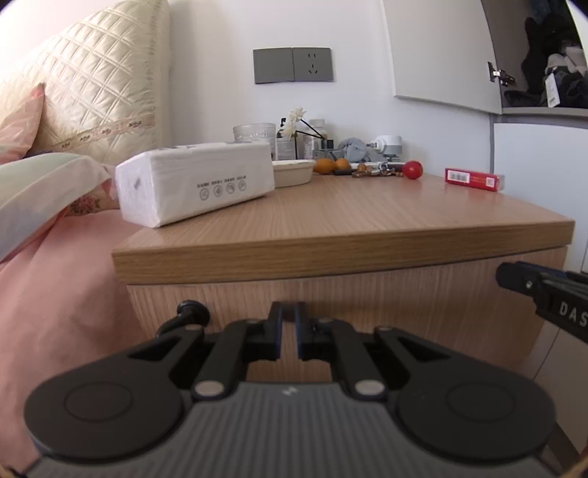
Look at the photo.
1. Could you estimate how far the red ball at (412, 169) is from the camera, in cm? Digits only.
36.7
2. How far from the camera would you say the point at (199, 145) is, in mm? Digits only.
215
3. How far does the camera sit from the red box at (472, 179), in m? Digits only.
0.301
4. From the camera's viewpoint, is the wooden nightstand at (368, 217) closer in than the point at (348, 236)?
no
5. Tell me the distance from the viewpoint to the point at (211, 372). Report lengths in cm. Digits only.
6.5
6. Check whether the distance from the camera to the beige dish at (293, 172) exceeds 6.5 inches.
yes
